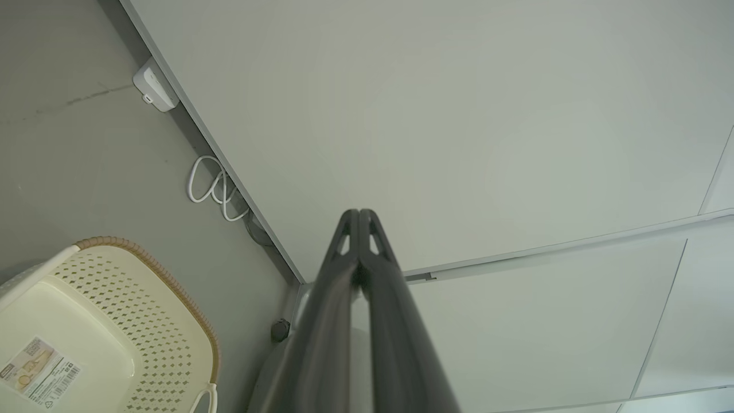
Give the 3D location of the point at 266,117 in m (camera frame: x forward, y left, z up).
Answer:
(0.620, 0.219, 0.179)

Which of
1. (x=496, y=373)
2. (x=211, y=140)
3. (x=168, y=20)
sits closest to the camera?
(x=168, y=20)

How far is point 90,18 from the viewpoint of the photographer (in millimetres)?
499

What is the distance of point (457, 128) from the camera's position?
2.008 feet

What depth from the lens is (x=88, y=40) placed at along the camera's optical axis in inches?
19.18

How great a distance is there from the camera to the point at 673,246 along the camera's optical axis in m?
0.748

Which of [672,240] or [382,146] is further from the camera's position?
[672,240]

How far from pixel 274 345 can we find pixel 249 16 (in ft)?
2.748

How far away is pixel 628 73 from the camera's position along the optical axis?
0.532m

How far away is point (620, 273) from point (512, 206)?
45.4 cm

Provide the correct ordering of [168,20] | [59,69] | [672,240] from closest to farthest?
[59,69] → [168,20] → [672,240]

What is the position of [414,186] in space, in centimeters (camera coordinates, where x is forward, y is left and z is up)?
(70.0, -12.4, 2.9)

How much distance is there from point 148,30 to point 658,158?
1150 millimetres

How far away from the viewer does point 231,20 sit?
20.33 inches

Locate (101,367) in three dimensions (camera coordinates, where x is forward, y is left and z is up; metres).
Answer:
(0.392, 0.393, -0.255)

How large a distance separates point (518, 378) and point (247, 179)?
1361 mm

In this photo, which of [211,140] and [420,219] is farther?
[420,219]

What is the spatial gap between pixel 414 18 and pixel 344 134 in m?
0.264

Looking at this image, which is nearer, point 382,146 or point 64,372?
point 64,372

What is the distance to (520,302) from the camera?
91.8 cm

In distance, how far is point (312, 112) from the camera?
60.9cm

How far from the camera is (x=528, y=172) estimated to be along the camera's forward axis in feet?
2.179

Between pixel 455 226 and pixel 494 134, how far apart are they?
26.7 cm
